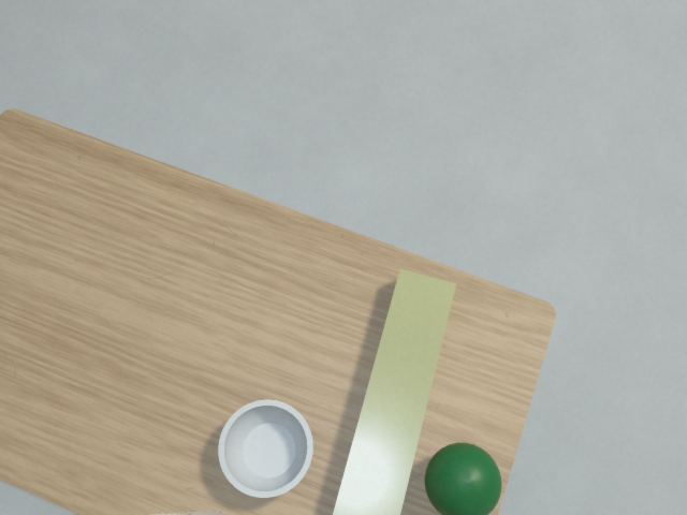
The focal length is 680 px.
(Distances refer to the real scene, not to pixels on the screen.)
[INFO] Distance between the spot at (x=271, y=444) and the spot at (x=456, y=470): 10.5 cm
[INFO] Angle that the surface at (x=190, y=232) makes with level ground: 0°
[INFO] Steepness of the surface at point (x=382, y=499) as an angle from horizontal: 0°
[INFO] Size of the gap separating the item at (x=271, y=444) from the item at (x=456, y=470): 6.0 cm
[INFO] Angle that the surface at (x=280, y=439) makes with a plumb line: 90°
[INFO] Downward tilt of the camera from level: 70°
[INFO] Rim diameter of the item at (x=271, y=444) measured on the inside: 4.4 cm
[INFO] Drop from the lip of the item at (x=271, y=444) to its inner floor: 1.8 cm
